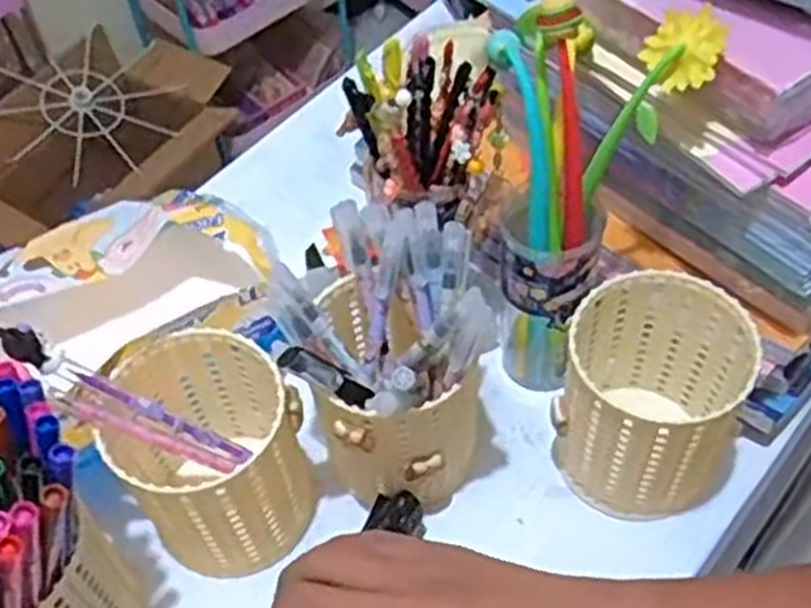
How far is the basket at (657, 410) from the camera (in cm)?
46.9
